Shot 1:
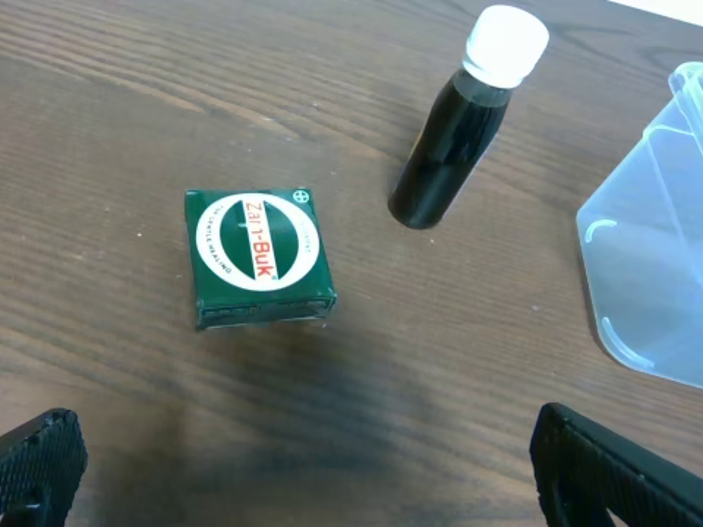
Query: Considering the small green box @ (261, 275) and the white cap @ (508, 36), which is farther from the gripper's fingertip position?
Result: white cap
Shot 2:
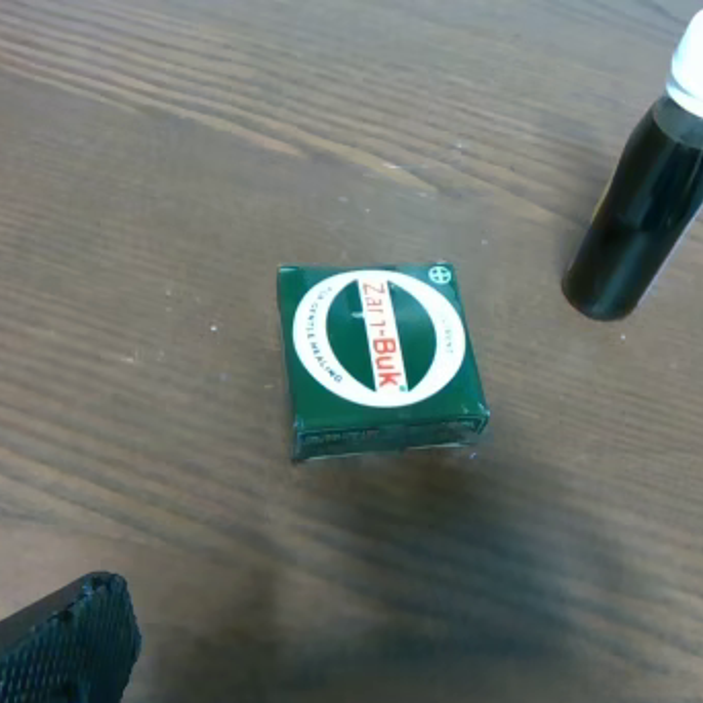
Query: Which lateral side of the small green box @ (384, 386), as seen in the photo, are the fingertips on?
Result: right
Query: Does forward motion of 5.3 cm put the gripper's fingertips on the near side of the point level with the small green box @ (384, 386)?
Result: yes
